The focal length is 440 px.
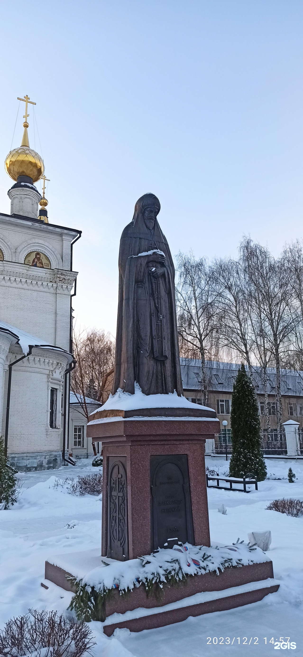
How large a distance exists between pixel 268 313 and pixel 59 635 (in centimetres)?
2067

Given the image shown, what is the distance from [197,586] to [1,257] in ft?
66.7

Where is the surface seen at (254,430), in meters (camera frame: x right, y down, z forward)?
(3.41, 3.39, 14.61)

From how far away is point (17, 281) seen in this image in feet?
71.2

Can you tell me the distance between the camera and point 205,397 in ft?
76.2

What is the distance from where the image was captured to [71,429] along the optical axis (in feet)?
105

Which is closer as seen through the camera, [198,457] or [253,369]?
[198,457]

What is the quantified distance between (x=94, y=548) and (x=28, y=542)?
1697 mm

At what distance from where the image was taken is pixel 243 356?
23.2 meters

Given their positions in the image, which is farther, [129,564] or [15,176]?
[15,176]

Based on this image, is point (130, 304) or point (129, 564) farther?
point (130, 304)

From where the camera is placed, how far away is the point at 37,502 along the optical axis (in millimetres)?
10039

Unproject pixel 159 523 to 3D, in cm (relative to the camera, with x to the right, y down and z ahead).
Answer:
(8, 185, 416)

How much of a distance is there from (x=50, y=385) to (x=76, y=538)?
521 inches

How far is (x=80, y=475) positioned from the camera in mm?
15875

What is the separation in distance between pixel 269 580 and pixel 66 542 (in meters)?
3.19

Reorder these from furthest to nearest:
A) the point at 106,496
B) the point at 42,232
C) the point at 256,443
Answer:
the point at 42,232 > the point at 256,443 > the point at 106,496

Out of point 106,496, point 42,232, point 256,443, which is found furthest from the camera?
point 42,232

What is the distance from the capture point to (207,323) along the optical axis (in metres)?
23.8

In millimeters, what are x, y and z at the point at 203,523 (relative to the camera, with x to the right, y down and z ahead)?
(523, 1952, 4395)

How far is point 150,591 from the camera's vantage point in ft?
11.7

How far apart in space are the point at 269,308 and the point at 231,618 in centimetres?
1950

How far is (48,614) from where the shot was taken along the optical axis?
11.7 feet
